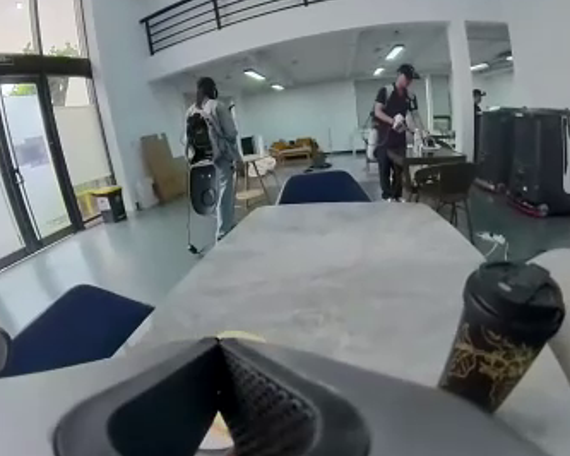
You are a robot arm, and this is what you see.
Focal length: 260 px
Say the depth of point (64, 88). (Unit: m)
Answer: 2.646
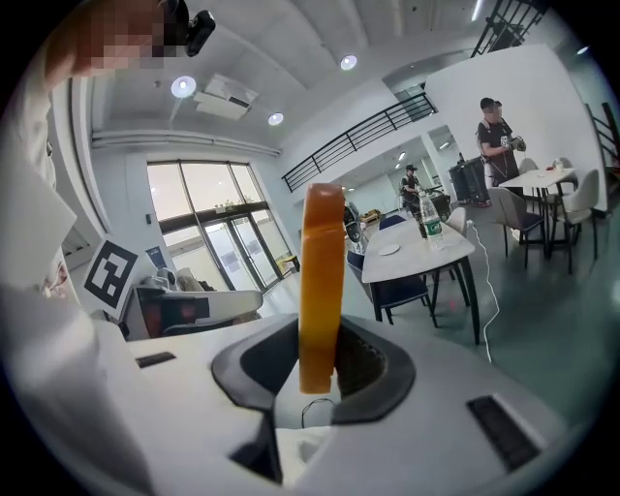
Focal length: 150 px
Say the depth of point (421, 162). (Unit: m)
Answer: 6.375
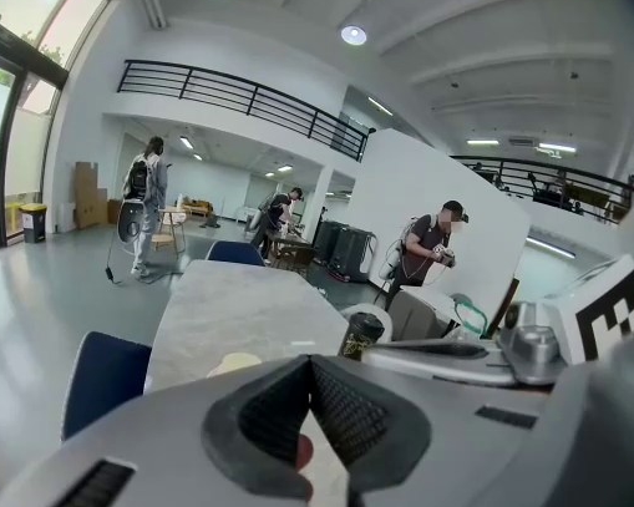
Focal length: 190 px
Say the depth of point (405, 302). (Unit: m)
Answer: 1.228
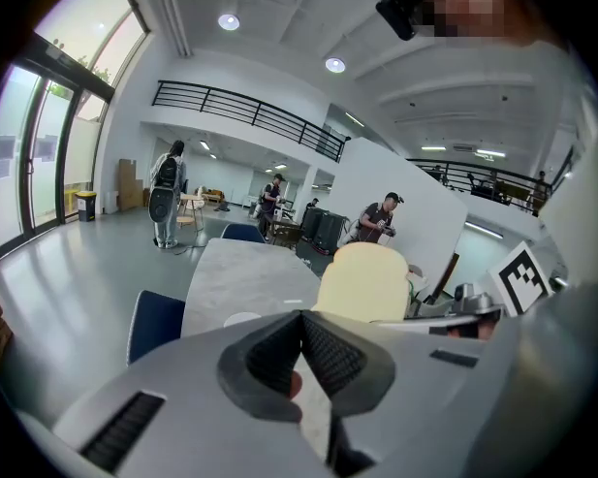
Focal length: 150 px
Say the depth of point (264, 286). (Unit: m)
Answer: 0.650
